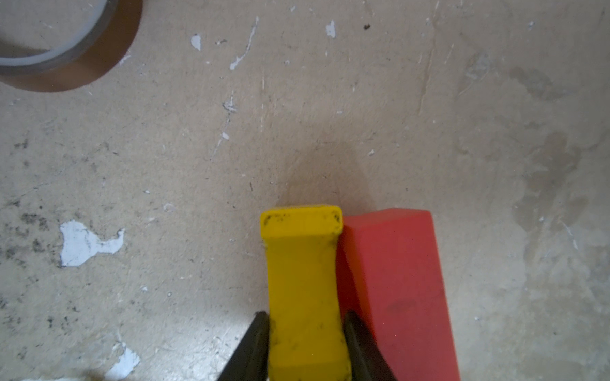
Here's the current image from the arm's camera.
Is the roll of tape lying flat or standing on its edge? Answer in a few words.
Lying flat

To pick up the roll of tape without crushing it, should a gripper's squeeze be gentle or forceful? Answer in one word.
Gentle

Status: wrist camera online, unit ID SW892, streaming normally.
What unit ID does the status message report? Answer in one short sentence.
The unit ID is SW892.

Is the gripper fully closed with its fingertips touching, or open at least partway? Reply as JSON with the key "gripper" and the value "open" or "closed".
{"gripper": "open"}

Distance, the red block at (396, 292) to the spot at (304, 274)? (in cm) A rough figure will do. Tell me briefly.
approx 3 cm

